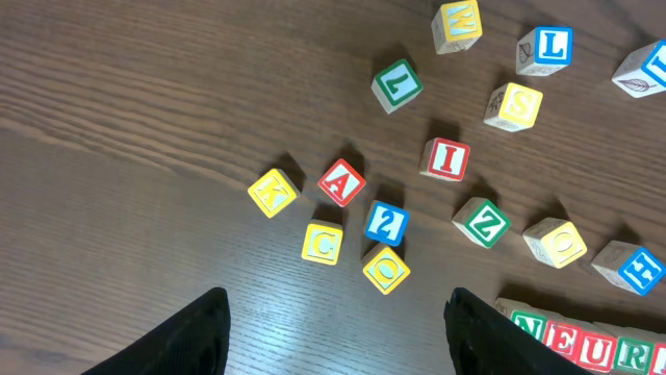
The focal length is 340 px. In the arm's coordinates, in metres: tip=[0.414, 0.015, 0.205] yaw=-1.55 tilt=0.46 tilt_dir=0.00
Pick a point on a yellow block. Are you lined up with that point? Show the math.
Yellow block: at (274, 192)
Where the gripper would land: (331, 231)
Gap right in the image: about -0.047 m
Gap up in the image: about 0.031 m
Image right, in the arm's axes = (cos(yaw), sin(yaw)) = (cos(-1.55), sin(-1.55)) = (0.021, -1.000)
Image up, in the arm's axes = (-sin(yaw), cos(yaw)) = (1.000, 0.021)
Move = gap right * image right + gap up * image up = -0.047 * (0.021, -1.000) + 0.031 * (1.000, 0.021) = (0.030, 0.048) m
Target = tip + move = (0.414, 0.015) + (0.030, 0.048) = (0.444, 0.063) m
Length of the move = sqrt(0.030^2 + 0.048^2) = 0.057 m
Lined up (within 0.02 m)? 0.057 >= 0.02, so no
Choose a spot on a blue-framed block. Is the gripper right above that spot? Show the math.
Blue-framed block: at (552, 61)
Where the gripper would land: (331, 231)
Gap right in the image: about 0.178 m
Gap up in the image: about 0.139 m
Image right, in the arm's axes = (cos(yaw), sin(yaw)) = (cos(-1.55), sin(-1.55)) = (0.021, -1.000)
Image up, in the arm's axes = (-sin(yaw), cos(yaw)) = (1.000, 0.021)
Move = gap right * image right + gap up * image up = 0.178 * (0.021, -1.000) + 0.139 * (1.000, 0.021) = (0.143, -0.175) m
Target = tip + move = (0.414, 0.015) + (0.143, -0.175) = (0.557, -0.160) m
Length of the move = sqrt(0.143^2 + (-0.175)^2) = 0.226 m
Lined up (within 0.02 m)? 0.226 >= 0.02, so no
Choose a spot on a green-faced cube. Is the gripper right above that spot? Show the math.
Green-faced cube: at (396, 83)
Where the gripper would land: (331, 231)
Gap right in the image: about 0.052 m
Gap up in the image: about 0.120 m
Image right, in the arm's axes = (cos(yaw), sin(yaw)) = (cos(-1.55), sin(-1.55)) = (0.021, -1.000)
Image up, in the arm's axes = (-sin(yaw), cos(yaw)) = (1.000, 0.021)
Move = gap right * image right + gap up * image up = 0.052 * (0.021, -1.000) + 0.120 * (1.000, 0.021) = (0.121, -0.049) m
Target = tip + move = (0.414, 0.015) + (0.121, -0.049) = (0.535, -0.034) m
Length of the move = sqrt(0.121^2 + (-0.049)^2) = 0.131 m
Lined up (within 0.02 m)? 0.131 >= 0.02, so no
